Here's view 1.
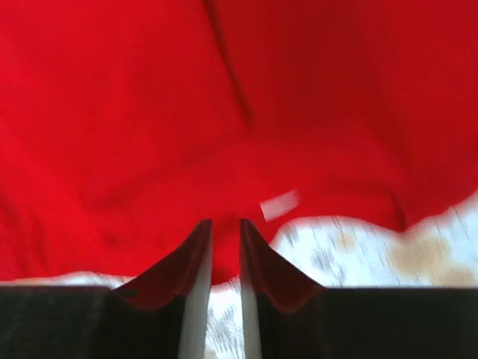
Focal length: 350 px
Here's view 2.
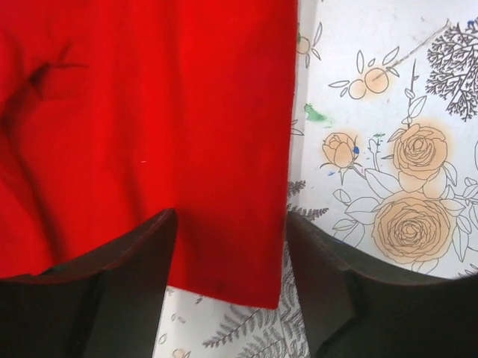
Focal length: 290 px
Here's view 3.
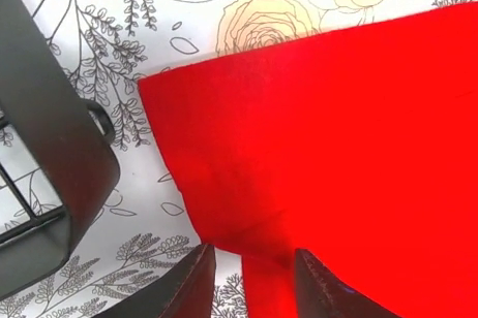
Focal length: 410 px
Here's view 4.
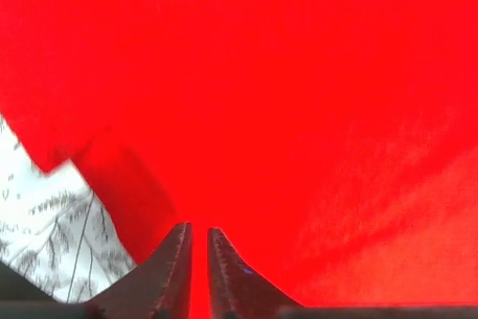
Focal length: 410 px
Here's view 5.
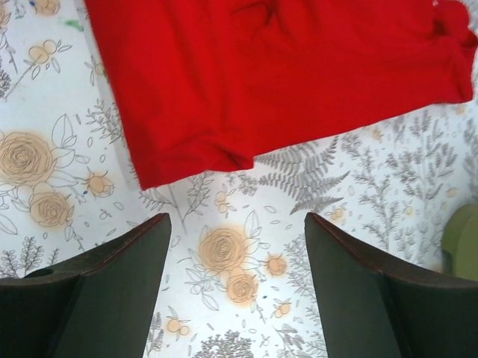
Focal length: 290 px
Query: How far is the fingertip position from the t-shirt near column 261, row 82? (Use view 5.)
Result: Roughly 15.7 centimetres.
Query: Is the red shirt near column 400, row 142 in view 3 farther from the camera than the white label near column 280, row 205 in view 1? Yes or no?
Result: No.
